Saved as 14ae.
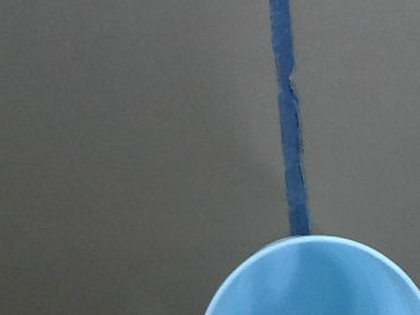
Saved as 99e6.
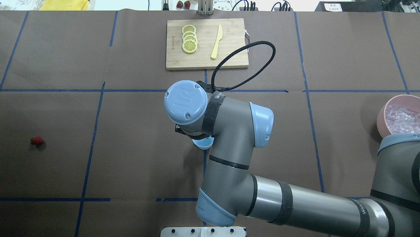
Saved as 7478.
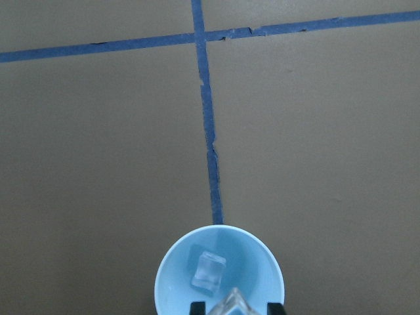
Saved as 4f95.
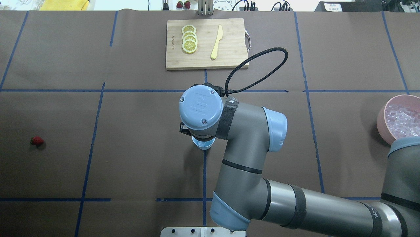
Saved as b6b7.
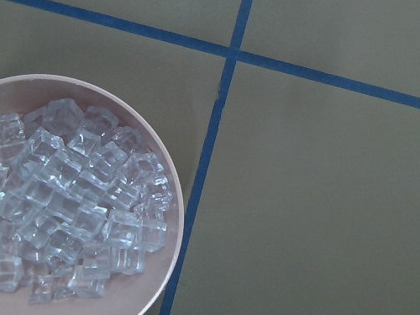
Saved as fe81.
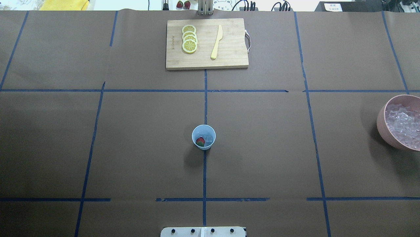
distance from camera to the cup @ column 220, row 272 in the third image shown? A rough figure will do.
The camera is 25 cm from the cup @ column 220, row 272 in the third image shown.
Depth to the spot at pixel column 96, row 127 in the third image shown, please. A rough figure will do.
The depth is 28 cm.
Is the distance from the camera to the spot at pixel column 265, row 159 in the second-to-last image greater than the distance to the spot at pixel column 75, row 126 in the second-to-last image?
yes
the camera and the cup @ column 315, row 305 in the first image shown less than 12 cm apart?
no
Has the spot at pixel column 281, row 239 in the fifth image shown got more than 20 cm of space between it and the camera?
yes
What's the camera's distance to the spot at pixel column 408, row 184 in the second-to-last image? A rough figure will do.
I'd say 38 cm.
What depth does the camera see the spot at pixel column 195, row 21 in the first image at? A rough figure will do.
Around 27 cm.
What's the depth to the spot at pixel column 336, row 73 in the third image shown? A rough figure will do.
I'd say 28 cm.
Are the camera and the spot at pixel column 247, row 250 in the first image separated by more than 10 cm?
yes
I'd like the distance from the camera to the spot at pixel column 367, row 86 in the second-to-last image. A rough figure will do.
37 cm.
